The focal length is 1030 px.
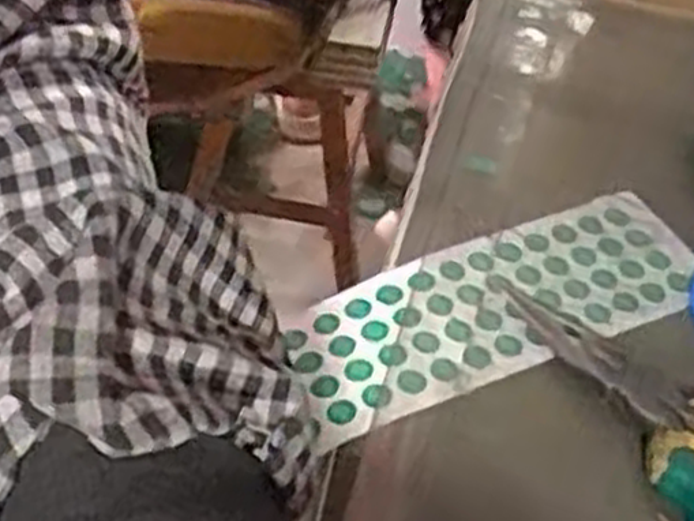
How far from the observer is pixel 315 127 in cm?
146.7

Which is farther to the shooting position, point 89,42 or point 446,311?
point 446,311

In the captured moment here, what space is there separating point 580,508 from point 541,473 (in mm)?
15

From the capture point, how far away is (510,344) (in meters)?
0.358

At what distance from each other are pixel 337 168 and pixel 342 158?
0.017m

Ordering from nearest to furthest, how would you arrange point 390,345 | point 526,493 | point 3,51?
point 3,51 < point 526,493 < point 390,345

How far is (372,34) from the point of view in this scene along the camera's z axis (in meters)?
1.136

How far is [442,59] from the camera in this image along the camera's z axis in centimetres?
129.7

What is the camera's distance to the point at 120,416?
0.204m

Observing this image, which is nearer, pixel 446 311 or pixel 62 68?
pixel 62 68

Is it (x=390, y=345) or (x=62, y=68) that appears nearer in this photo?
(x=62, y=68)

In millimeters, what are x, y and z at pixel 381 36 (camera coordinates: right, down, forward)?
(38, -247, 1128)

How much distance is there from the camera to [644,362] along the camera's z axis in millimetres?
350

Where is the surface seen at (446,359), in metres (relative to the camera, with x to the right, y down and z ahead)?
(0.034, 0.033, 0.351)

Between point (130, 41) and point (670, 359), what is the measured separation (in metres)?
0.208

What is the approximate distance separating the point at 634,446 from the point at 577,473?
0.021 metres

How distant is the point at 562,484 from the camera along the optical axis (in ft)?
1.047

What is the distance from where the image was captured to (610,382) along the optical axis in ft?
1.100

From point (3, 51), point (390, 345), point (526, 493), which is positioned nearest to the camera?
point (3, 51)

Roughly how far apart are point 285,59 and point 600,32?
55.7cm

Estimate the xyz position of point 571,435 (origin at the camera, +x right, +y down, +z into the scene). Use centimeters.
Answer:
(7.1, 5.5, 32.8)

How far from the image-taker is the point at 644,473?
316 mm
